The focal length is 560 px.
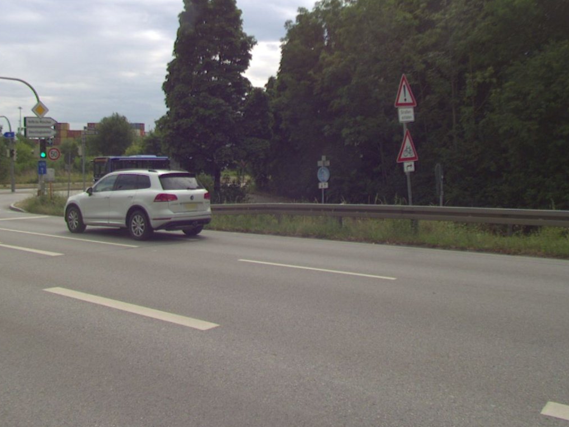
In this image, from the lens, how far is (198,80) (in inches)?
1061

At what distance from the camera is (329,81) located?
2648 cm

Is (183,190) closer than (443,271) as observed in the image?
No

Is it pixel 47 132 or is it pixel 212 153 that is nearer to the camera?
pixel 47 132

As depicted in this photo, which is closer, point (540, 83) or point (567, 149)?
point (540, 83)

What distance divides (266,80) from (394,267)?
36.4 metres

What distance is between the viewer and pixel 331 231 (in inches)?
542

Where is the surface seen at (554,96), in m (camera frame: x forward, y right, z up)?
(20.21, 9.28, 3.98)

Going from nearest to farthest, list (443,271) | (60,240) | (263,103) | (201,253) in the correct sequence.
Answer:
(443,271)
(201,253)
(60,240)
(263,103)

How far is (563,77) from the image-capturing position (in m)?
20.0

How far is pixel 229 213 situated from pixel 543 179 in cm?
1373

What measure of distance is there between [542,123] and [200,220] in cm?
1485

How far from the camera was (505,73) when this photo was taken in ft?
76.2

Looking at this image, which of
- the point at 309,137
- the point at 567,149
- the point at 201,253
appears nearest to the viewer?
the point at 201,253

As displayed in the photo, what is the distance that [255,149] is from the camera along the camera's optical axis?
27.3 meters

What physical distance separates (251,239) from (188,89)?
1549cm

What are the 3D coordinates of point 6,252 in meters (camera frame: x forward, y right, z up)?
(11.12, -5.75, -0.80)

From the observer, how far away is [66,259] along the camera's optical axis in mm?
10126

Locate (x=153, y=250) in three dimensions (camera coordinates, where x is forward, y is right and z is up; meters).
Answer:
(11.54, -2.76, -0.75)

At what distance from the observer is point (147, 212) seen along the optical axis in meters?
12.8

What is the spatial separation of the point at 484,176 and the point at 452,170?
1.23 metres

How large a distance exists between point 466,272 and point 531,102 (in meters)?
14.1

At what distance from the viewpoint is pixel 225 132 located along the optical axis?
26854 millimetres
